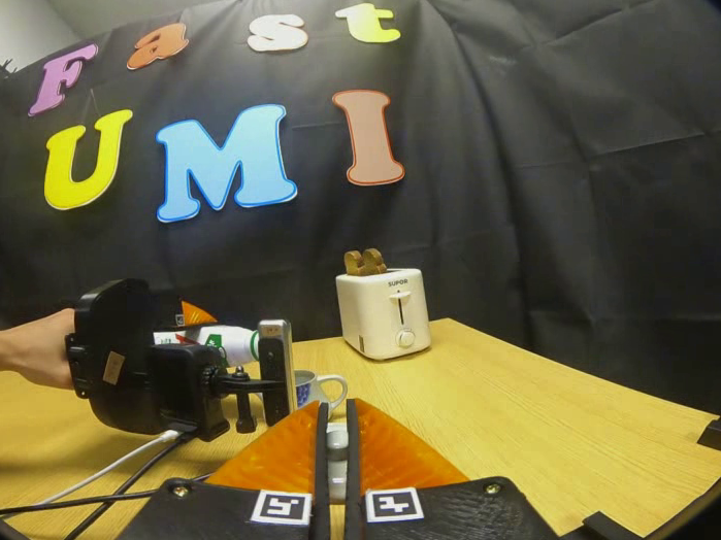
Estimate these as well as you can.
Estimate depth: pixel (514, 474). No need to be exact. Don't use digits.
One hundred eighty-seven millimetres.
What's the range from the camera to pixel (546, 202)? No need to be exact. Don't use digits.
Six hundred thirty-six millimetres.
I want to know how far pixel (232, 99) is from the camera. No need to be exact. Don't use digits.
Seven hundred fifty-five millimetres.
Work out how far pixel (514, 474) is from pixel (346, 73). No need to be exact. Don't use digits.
One thousand sixty-six millimetres.
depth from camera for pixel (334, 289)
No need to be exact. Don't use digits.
Eight hundred five millimetres.
